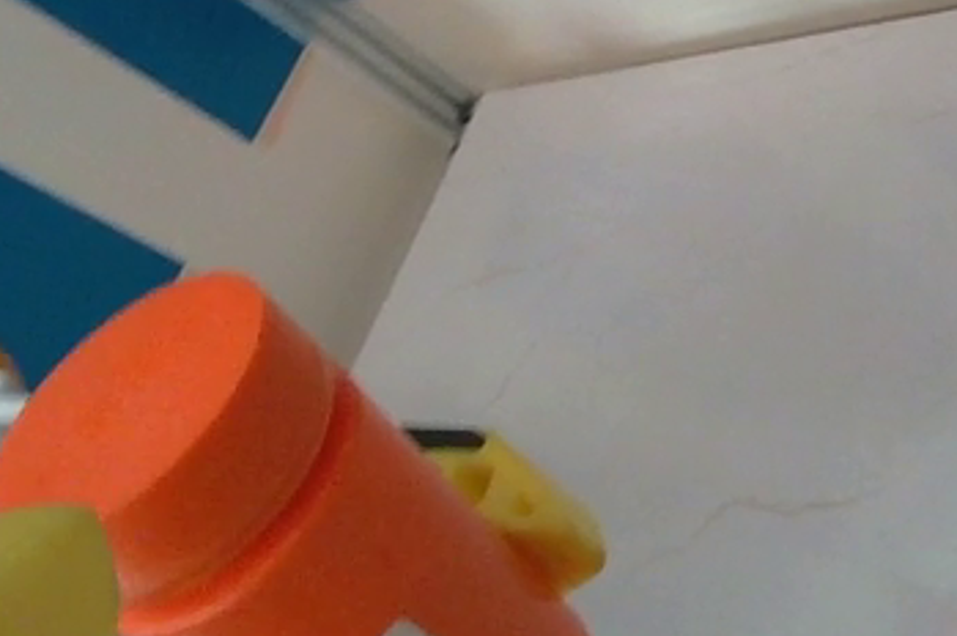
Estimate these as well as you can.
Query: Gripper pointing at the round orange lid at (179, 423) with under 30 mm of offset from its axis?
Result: no
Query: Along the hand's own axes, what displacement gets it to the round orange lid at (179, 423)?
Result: 66 mm left, 26 mm down, 50 mm forward
